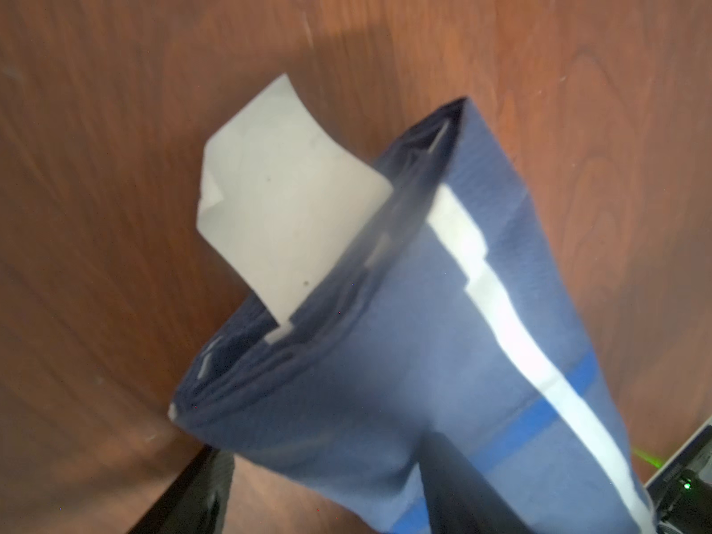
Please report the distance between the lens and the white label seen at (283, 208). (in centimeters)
7.7
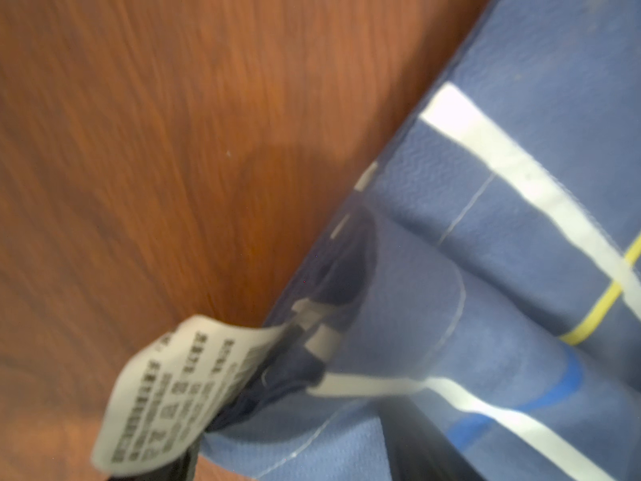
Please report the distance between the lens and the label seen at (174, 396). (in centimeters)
5.9
